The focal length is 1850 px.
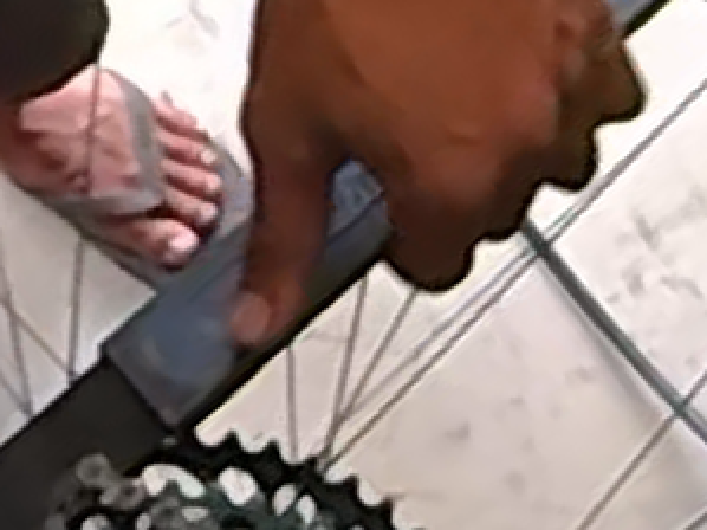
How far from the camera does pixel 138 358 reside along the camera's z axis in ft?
1.722

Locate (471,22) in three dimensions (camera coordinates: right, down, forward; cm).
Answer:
(3.1, -6.4, 48.2)

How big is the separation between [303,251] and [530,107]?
7.4 cm

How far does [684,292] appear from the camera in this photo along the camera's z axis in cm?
129.2

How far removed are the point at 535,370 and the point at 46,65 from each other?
489mm

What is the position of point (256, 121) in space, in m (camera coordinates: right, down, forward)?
(-0.026, -0.039, 0.502)

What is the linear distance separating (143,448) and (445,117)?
0.418ft

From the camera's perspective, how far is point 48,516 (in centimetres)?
51.3

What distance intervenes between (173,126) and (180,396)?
81.2 cm

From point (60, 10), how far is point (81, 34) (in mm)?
31

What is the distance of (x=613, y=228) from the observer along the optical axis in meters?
1.303

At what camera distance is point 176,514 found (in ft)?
1.672

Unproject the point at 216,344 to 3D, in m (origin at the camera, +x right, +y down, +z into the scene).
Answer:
(-0.038, 0.022, 0.517)

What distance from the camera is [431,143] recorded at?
19.00 inches

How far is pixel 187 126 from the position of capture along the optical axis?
1314 mm

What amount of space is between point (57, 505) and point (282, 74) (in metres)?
0.133

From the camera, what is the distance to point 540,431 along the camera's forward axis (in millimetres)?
1278

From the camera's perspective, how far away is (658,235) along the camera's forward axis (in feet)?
4.265
